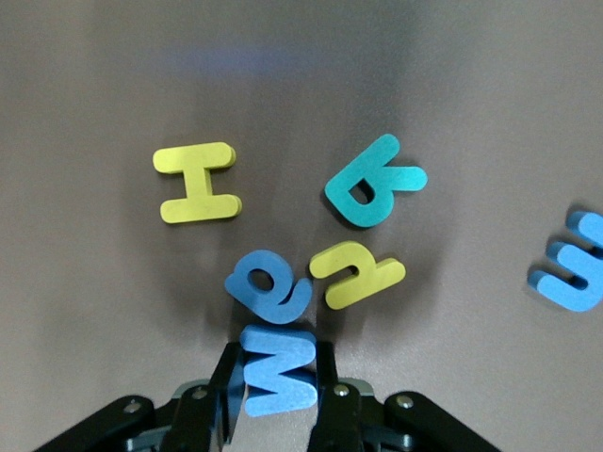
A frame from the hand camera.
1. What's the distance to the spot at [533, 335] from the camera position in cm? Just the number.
15.2
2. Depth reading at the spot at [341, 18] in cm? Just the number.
14.2
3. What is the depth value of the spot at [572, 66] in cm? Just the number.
14.0
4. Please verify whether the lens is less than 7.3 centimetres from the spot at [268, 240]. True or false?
false
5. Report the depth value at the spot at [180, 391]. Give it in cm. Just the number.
15.9
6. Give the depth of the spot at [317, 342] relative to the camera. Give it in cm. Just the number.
15.6
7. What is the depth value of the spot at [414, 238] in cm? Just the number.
15.0
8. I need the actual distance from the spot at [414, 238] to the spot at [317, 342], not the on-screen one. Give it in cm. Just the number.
6.0
